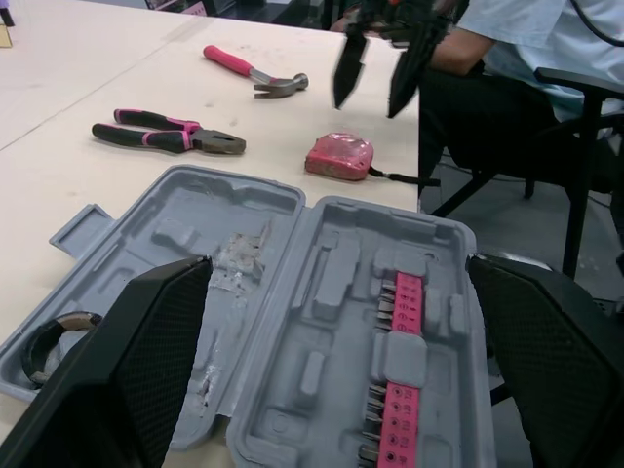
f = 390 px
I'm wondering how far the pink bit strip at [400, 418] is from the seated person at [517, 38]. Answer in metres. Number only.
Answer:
0.982
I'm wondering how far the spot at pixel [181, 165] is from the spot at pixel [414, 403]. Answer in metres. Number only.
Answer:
0.247
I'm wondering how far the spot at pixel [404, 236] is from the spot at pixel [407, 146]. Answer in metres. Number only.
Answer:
0.159
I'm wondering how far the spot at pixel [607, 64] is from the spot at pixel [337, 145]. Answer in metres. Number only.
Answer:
0.859
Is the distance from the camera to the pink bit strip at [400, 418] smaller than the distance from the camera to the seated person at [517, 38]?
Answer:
yes
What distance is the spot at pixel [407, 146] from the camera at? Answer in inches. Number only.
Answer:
16.1
